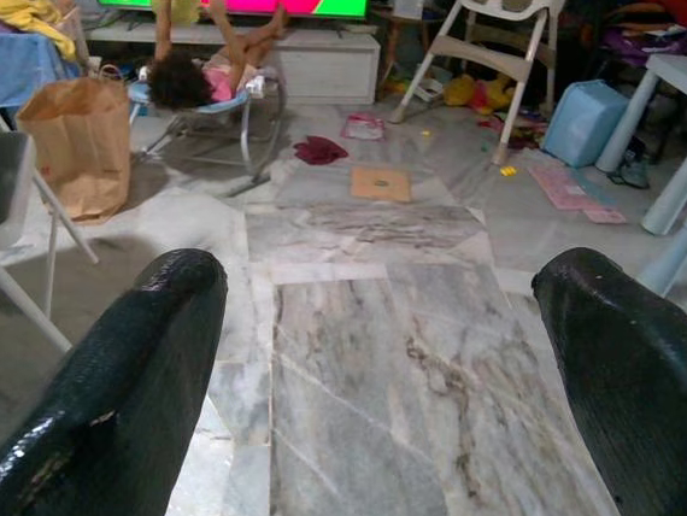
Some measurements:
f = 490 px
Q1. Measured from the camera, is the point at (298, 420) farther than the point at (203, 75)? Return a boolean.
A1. false

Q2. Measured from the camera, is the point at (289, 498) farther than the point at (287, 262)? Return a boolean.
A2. false

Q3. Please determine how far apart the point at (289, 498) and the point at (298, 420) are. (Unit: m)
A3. 0.15 m

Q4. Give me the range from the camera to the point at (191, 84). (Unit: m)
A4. 1.37 m

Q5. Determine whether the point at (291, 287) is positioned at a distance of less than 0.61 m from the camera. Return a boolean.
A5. false

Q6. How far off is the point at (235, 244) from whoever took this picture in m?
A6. 1.37 m

